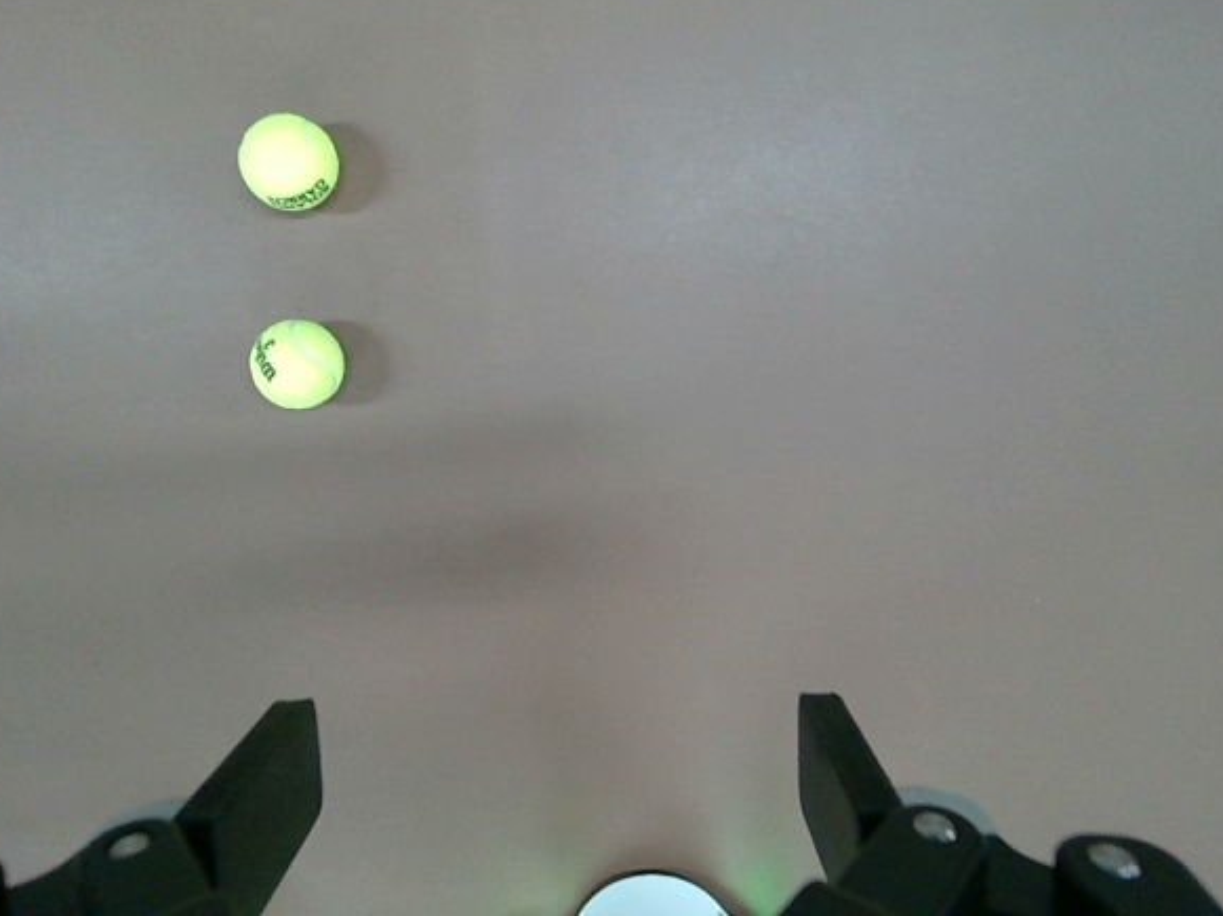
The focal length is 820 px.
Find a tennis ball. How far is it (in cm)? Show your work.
Location: (287, 156)
Edge pixels: (238, 162), (337, 162)
Apparent size = 337 - 238 = 99 px
Real size ≈ 6.7 cm
Distance = focal length × real size / apparent size = 820 × 6.7 / 99 = 55.5 cm
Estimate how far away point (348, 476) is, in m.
0.667
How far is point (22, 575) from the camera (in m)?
0.683
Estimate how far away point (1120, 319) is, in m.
0.639
